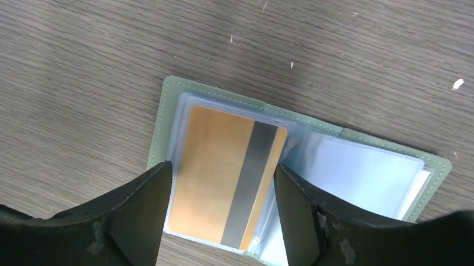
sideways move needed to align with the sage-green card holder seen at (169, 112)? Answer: 31 mm left.
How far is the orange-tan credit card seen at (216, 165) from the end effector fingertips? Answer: About 4 mm.
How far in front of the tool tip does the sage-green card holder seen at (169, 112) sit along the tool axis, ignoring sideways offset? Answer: About 29 mm.
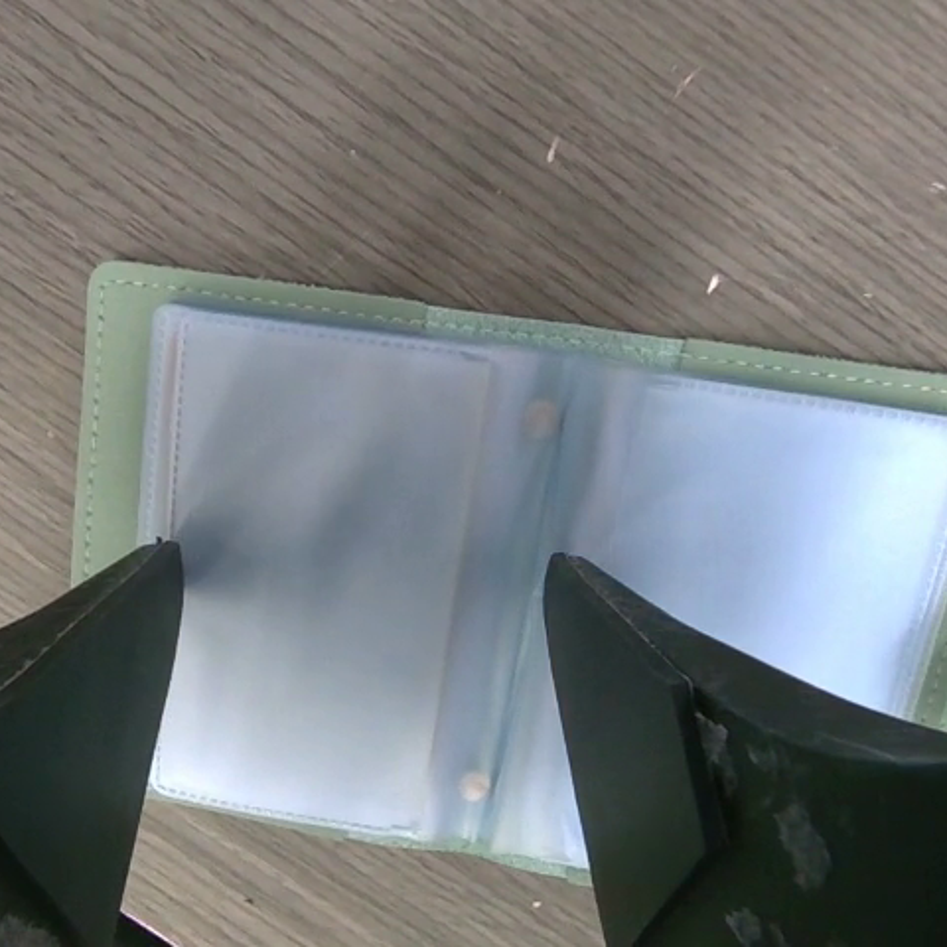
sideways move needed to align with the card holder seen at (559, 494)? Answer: 36 mm right.
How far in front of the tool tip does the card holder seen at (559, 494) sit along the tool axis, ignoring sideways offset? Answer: About 10 mm.
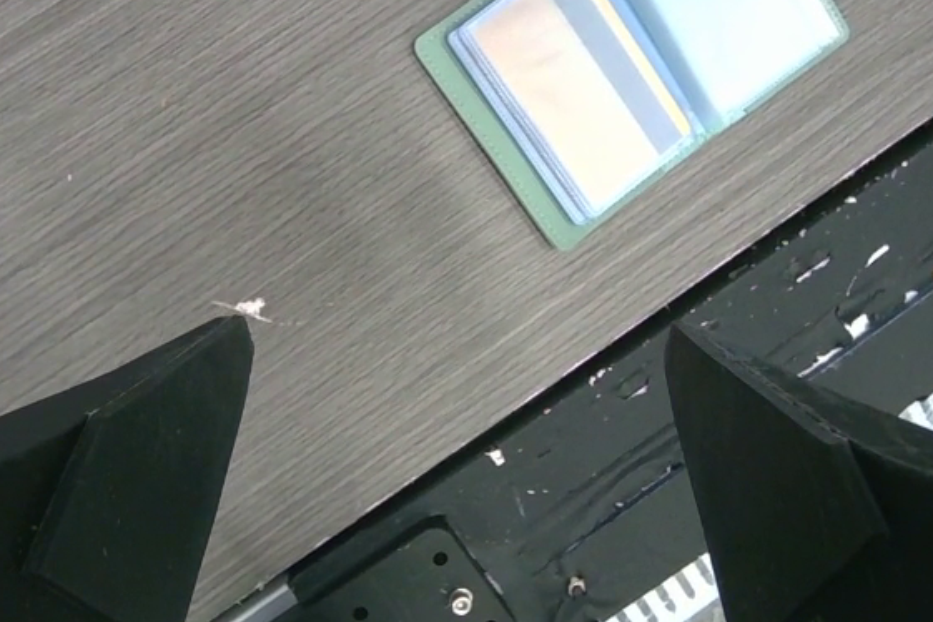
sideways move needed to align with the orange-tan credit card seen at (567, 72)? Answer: 43 mm right.
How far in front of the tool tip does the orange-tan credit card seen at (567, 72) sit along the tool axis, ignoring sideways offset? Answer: About 152 mm.
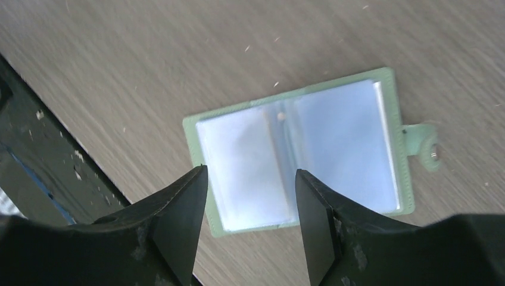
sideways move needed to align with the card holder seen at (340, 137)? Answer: 65 mm right.
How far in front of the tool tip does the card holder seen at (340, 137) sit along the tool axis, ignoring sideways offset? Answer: About 40 mm.
